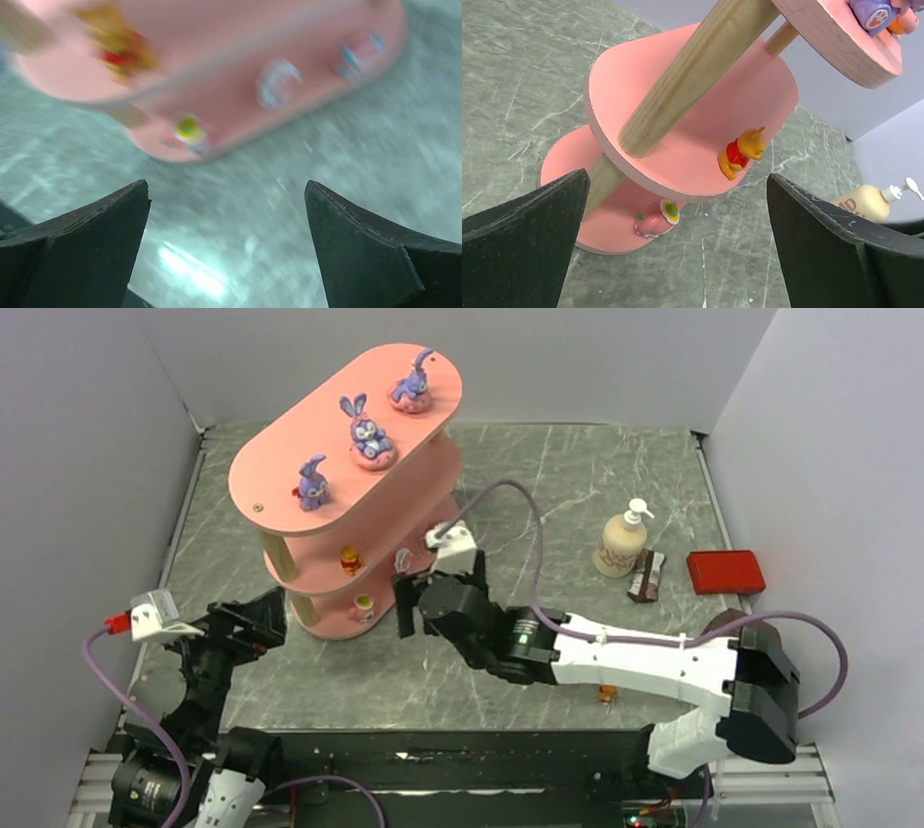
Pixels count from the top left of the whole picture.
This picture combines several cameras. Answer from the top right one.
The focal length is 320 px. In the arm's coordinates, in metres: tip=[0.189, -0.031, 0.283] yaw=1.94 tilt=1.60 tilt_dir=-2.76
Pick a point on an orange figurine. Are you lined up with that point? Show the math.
Orange figurine: pixel (742, 152)
Spot straight below the gripper: (532, 304)
Offset right in the picture: about 0.096 m
Offset up in the picture: about 0.092 m
Picture right, in the arm's axes = (cos(yaw), sin(yaw)) = (cos(1.94), sin(1.94)) = (-0.361, 0.933)
Picture up, in the arm's axes = (-sin(yaw), cos(yaw)) = (-0.933, -0.361)
Move = offset right * picture right + offset up * picture up = 0.096 * (-0.361, 0.933) + 0.092 * (-0.933, -0.361) = (-0.120, 0.056) m
Goal = tip + move = (0.189, -0.031) + (-0.120, 0.056) = (0.069, 0.025) m
Length of the move = sqrt((-0.120)^2 + 0.056^2) = 0.132 m
Lined up (within 0.02 m)? 0.132 >= 0.02, so no
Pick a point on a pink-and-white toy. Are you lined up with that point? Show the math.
Pink-and-white toy: pixel (658, 220)
Spot straight below the gripper: (532, 304)
Offset right in the picture: about 0.094 m
Offset up in the picture: about 0.087 m
Picture right, in the arm's axes = (cos(yaw), sin(yaw)) = (cos(1.94), sin(1.94)) = (-0.361, 0.933)
Picture up, in the arm's axes = (-sin(yaw), cos(yaw)) = (-0.933, -0.361)
Move = offset right * picture right + offset up * picture up = 0.094 * (-0.361, 0.933) + 0.087 * (-0.933, -0.361) = (-0.115, 0.056) m
Goal = tip + move = (0.189, -0.031) + (-0.115, 0.056) = (0.074, 0.025) m
Length of the move = sqrt((-0.115)^2 + 0.056^2) = 0.128 m
Lined up (within 0.02 m)? 0.128 >= 0.02, so no
